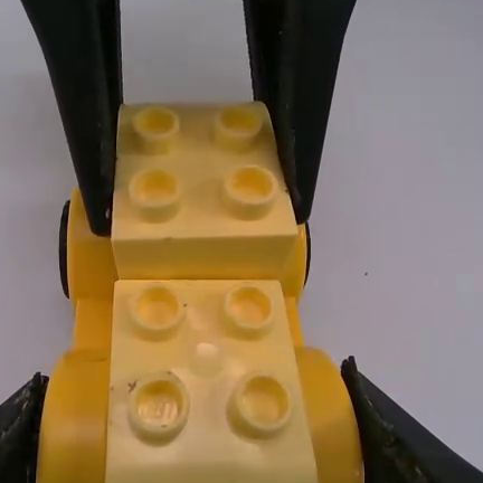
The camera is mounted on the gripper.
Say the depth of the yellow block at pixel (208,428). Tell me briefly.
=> The depth is 0.067 metres.
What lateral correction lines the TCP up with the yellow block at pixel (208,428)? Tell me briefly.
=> Maybe 0.004 metres to the right.
